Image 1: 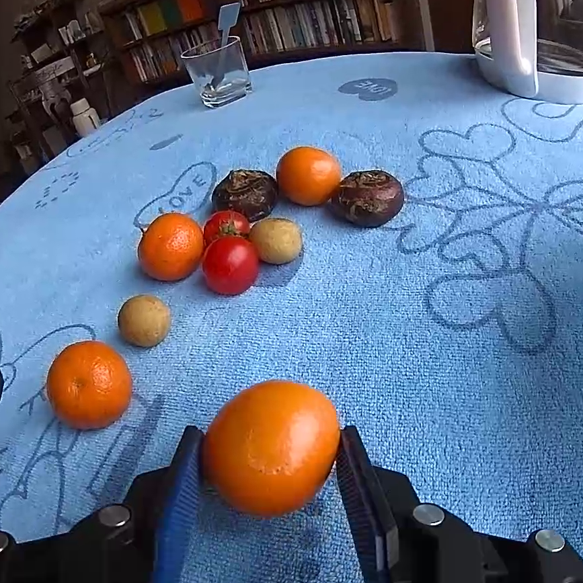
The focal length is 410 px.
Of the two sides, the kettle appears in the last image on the right.
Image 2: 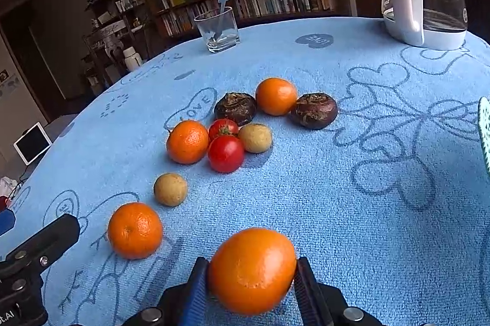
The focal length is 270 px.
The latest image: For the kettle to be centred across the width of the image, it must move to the left.
